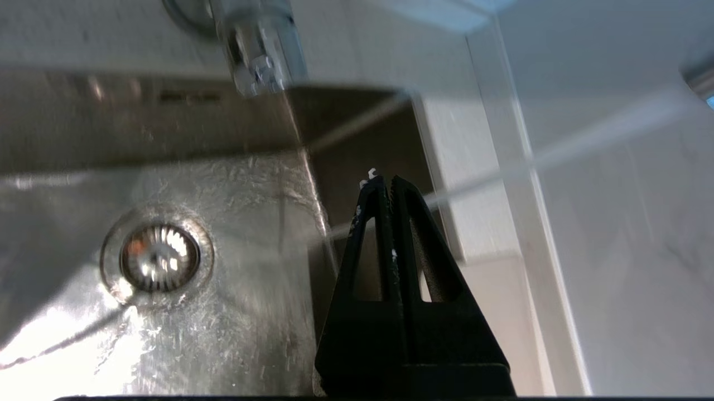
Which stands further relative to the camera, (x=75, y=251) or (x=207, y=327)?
(x=207, y=327)

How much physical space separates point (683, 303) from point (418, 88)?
1.417 ft

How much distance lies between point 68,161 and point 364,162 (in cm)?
32.0

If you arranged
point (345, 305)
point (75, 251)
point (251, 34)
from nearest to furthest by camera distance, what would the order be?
point (345, 305), point (251, 34), point (75, 251)

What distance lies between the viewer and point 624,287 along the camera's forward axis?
1.590 feet

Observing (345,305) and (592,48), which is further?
(592,48)

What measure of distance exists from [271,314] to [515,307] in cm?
33.5

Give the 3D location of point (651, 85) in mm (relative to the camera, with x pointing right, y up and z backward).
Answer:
(349, 142, -423)

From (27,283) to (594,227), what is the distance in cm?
64.7

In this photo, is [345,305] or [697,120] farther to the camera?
[697,120]

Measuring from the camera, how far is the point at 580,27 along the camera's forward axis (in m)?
0.453

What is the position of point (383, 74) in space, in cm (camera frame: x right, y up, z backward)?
(3.3, 15.9, -43.7)

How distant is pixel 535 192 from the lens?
20.82 inches

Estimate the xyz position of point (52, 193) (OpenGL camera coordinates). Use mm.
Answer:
(-298, 12, -352)

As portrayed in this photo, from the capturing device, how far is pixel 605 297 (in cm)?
50.2

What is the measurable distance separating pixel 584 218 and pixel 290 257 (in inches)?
16.29

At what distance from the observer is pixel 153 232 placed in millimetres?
407

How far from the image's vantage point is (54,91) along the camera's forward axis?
0.242 m

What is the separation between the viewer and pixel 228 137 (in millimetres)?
422

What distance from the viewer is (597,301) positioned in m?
0.509

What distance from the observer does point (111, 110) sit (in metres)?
0.288

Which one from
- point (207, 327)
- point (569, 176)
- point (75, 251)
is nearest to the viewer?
point (75, 251)

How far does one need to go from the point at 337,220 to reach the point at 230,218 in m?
0.152
